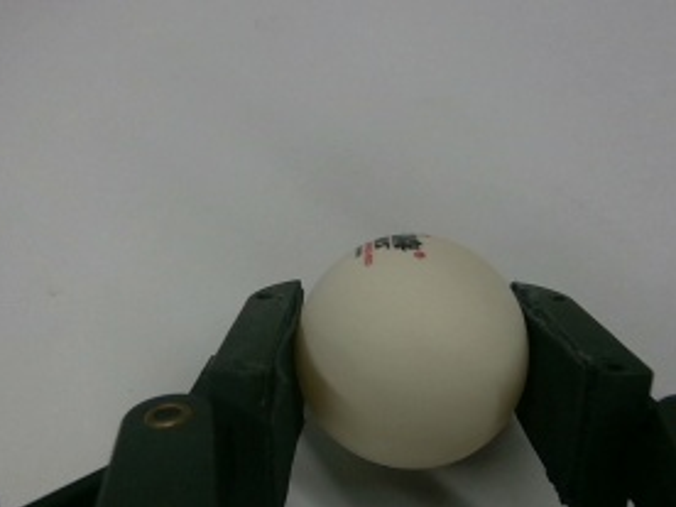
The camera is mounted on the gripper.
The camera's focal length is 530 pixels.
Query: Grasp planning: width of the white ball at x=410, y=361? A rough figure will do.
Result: I'd say 3 centimeters.
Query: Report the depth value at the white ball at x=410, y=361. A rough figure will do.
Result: Roughly 7 centimeters from the viewpoint.
